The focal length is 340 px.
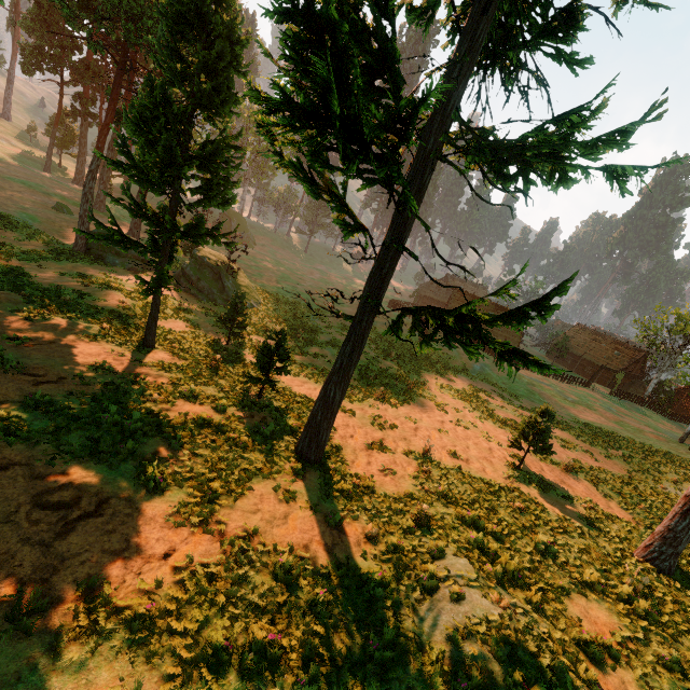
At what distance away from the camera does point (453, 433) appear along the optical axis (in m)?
19.4

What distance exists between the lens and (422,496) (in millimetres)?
12602

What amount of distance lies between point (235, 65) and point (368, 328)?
11273 millimetres

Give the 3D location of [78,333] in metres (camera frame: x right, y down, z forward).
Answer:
(-11.20, -0.48, 14.48)

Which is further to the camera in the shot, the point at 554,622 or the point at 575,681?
the point at 554,622

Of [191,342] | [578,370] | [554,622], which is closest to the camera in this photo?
[554,622]

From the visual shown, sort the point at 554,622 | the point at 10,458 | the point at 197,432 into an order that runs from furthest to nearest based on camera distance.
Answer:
the point at 197,432 → the point at 554,622 → the point at 10,458

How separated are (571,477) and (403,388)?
10.6m

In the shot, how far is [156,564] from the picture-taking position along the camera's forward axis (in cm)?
660

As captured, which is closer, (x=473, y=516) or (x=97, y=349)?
(x=473, y=516)

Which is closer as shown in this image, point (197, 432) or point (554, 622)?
point (554, 622)

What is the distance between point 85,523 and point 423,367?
27.5 metres

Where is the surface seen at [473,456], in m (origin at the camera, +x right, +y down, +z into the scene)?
(6.43, 5.57, 17.22)

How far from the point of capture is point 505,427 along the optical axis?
76.9 ft

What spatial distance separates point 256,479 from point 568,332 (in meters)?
72.6

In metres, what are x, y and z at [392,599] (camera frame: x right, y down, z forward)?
(1.07, 5.70, 7.71)

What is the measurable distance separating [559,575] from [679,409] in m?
70.9

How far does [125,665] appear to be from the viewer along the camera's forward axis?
16.4ft

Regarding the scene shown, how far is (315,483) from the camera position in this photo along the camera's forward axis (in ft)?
36.3

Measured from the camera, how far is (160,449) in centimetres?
968

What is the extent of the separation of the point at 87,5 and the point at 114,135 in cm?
1233

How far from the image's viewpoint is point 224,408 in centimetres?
1305

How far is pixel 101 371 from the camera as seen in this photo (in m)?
12.5
